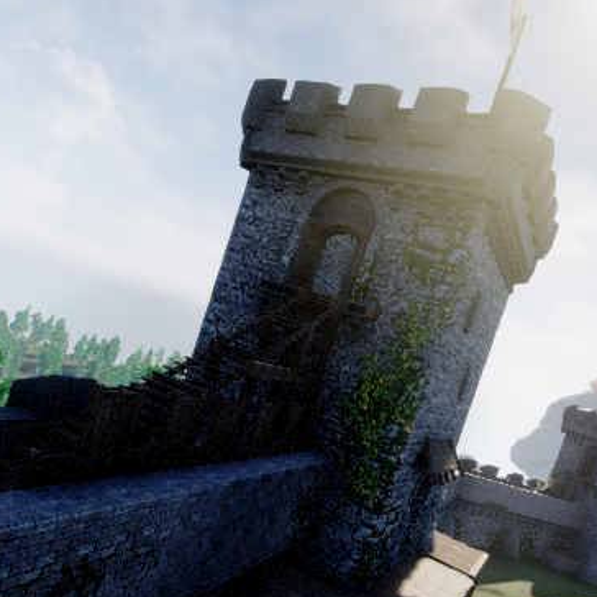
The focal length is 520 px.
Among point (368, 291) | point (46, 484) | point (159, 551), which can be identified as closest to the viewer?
point (46, 484)

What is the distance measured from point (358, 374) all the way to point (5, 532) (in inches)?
535

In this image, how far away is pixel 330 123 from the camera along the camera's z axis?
827 inches

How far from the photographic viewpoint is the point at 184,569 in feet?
33.9

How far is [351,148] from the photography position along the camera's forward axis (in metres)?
20.3

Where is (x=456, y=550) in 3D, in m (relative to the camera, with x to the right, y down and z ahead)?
(8.20, 12.98, 25.40)

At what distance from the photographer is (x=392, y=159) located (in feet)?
63.6

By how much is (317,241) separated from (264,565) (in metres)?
12.0

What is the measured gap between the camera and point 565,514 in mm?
53101

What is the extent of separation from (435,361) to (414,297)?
7.61 ft

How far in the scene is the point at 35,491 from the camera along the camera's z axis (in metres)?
7.56

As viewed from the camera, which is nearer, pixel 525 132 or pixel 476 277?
pixel 525 132

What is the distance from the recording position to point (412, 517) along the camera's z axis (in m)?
22.4

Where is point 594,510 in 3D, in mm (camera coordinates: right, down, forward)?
(31821, 22782, 53422)

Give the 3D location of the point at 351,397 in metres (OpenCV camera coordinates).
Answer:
(1.91, 3.58, 18.37)

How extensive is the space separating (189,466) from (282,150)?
14125 mm

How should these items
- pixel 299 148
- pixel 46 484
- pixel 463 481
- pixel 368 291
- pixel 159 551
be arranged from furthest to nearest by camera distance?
pixel 463 481, pixel 299 148, pixel 368 291, pixel 159 551, pixel 46 484

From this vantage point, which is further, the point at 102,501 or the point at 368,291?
the point at 368,291

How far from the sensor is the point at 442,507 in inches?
1758

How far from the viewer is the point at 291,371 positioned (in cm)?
1623

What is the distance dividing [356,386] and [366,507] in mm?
4206

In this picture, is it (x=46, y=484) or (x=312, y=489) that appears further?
(x=312, y=489)

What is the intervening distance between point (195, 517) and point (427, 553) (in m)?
17.0
